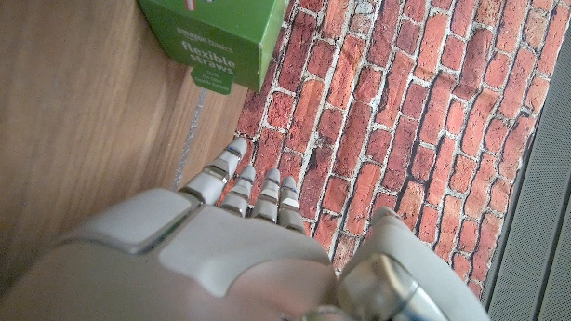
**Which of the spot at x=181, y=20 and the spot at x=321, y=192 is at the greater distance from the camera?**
Of the spot at x=181, y=20 and the spot at x=321, y=192, the one farther from the camera is the spot at x=321, y=192.

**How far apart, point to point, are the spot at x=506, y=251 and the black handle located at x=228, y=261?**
There isn't a black handle in this view.

